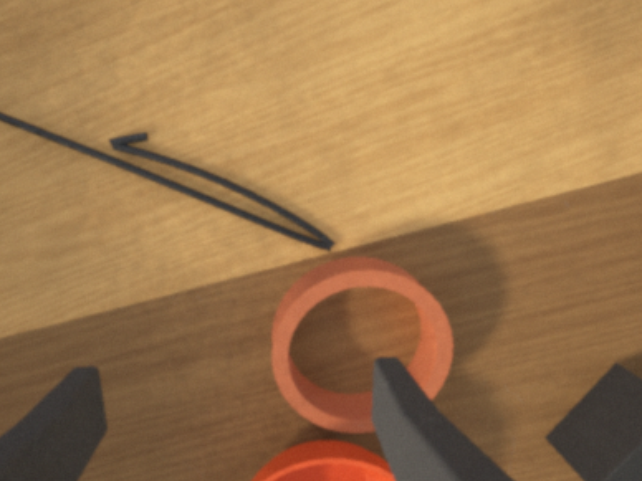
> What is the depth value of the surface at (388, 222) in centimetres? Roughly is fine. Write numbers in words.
Twenty-three centimetres.
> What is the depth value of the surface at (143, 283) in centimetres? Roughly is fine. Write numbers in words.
Twenty-two centimetres.
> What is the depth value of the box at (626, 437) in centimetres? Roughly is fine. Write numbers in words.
Twenty-three centimetres.
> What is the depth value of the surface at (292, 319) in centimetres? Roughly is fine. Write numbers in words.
Twenty-one centimetres.
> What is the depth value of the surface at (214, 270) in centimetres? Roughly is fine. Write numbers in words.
Twenty-two centimetres.
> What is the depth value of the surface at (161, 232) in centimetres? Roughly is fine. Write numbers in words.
Twenty-one centimetres.
